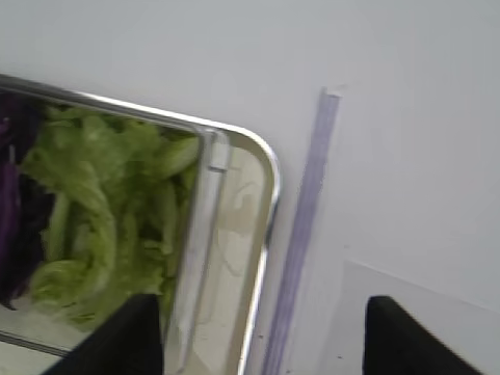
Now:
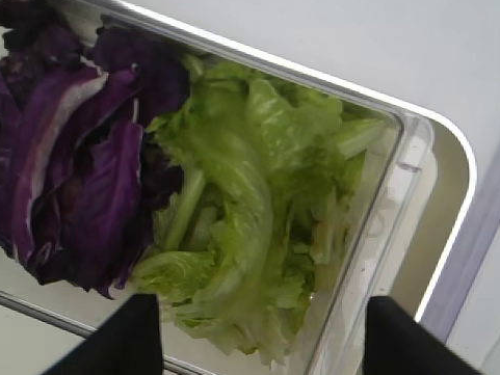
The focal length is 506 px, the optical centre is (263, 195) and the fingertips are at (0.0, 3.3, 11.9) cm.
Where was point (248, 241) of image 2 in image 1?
[110, 244]
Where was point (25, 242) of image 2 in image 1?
out of view
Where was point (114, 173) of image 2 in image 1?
[0, 205]
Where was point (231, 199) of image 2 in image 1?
[93, 213]
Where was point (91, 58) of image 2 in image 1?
out of view
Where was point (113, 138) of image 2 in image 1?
out of view
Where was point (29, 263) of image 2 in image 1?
out of view
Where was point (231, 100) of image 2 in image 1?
[73, 134]
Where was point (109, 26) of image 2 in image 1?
out of view
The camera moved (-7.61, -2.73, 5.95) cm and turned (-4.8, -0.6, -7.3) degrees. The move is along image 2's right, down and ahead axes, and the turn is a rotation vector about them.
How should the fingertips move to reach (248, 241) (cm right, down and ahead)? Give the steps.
Same point in image 1: (110, 244)
Lens distortion: small
Without the rotation = (110, 244) rotated by (4.8, 0.6, 7.3) degrees = (114, 182)
Shift in x = 114 - 248 = -134 px
Pixels from centre = 114 - 263 = -149 px
Depth = (focal length * move right - pixels from centre * move ahead) / shift = (506 * (-7.61) - (-149) * 5.95) / (-134) = (-3850.66 - (-886.55)) / (-134) = -2964.11 / (-134) = 22.1 cm
Right of the camera = (x - centre x) * depth / focal length = (248 - 263) * 22.1 / 506 = -0.7 cm
Down from the camera = (y - centre y) * depth / focal length = (241 - 195) * 22.1 / 506 = 2.0 cm
From the fingertips = (right, down, depth) - fingertips = (-0.7, 2.0, 22.1) - (0.0, 3.3, 11.9) = (-0.7, -1.3, 10.2) cm
Would the fingertips close on that exact spot? no
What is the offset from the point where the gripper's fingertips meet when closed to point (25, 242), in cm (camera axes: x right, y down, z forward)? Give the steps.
Same point in image 1: out of view, so can't triangulate
Depth by eye: about 23.0 cm
Right of the camera = (x - centre x) * depth / focal length = (25 - 263) * 23.0 / 506 = -10.8 cm
Down from the camera = (y - centre y) * depth / focal length = (242 - 195) * 23.0 / 506 = 2.1 cm
From the fingertips = (right, down, depth) - fingertips = (-10.8, 2.1, 23.0) - (0.0, 3.3, 11.9) = (-10.8, -1.2, 11.1) cm
Would the fingertips close on that exact spot? no
